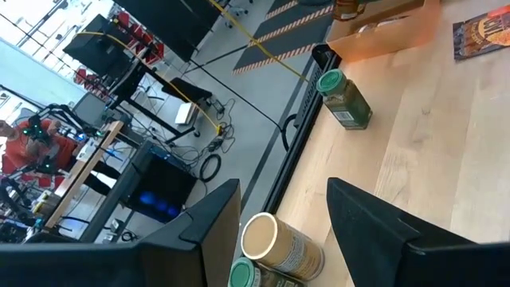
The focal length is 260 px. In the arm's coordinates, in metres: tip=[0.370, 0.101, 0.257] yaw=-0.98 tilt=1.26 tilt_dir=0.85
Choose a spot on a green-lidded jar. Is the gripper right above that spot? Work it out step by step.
Green-lidded jar: pixel (344, 100)
Spot straight below the gripper: below the picture
Gap right in the picture ≈ 0.016 m
Gap up in the picture ≈ 0.271 m
Picture right, in the arm's axes = (cos(yaw), sin(yaw)) = (cos(-0.98), sin(-0.98)) = (0.557, -0.830)
Picture up, in the arm's axes = (-sin(yaw), cos(yaw)) = (0.830, 0.557)
Move = gap right × picture right + gap up × picture up = 0.016 × (0.557, -0.830) + 0.271 × (0.830, 0.557) = (0.234, 0.138) m
Target = tip + move = (0.370, 0.101) + (0.234, 0.138) = (0.604, 0.239) m
Length of the move = √(0.234² + 0.138²) = 0.272 m
Lined up (within 0.02 m)? 0.272 ≥ 0.02, so no
